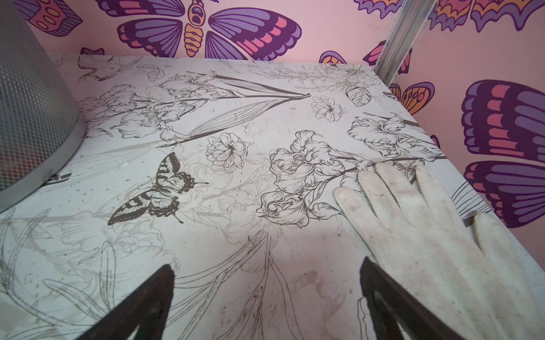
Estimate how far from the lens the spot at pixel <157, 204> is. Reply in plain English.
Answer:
The estimated depth of the spot at pixel <157, 204> from the camera is 7.5 inches.
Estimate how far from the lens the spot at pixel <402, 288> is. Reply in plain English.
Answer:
The estimated depth of the spot at pixel <402, 288> from the camera is 2.9 inches.
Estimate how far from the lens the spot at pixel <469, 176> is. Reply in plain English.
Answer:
The estimated depth of the spot at pixel <469, 176> from the camera is 10.9 inches.
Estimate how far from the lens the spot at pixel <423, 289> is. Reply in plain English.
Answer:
The estimated depth of the spot at pixel <423, 289> from the camera is 6.1 inches.
